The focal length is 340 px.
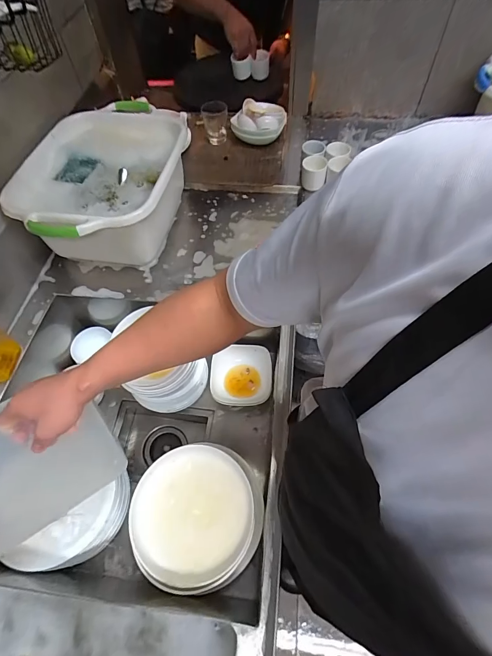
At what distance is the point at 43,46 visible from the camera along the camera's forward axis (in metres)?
0.511

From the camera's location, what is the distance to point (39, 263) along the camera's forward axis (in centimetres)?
83.8

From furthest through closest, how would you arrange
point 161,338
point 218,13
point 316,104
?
point 218,13
point 316,104
point 161,338

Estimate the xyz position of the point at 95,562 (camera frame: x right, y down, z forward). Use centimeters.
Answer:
(-30.5, 47.7, 68.5)

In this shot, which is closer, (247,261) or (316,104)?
(247,261)

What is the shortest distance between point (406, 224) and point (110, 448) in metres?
0.542

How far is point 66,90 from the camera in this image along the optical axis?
3.142 ft

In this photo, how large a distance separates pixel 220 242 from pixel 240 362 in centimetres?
31.4

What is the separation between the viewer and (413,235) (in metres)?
0.203

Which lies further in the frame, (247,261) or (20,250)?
(20,250)

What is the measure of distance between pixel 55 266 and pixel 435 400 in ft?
2.919

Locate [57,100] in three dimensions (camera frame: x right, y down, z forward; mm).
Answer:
(-546, -659, 976)

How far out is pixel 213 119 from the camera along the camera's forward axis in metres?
1.066

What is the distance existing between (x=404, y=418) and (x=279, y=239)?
0.657 ft

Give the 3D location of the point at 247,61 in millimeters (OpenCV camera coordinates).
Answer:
(5, -961, 1214)

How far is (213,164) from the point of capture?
1054mm

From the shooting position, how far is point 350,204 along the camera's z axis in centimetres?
23.6

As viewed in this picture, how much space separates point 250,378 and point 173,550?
401 mm

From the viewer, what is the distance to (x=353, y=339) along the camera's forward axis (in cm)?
24.2

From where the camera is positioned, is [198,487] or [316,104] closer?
[198,487]

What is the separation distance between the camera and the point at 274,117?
1.003 meters

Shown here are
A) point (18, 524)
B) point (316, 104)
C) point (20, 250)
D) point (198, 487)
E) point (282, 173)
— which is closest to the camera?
point (18, 524)

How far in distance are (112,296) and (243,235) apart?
36.1 cm
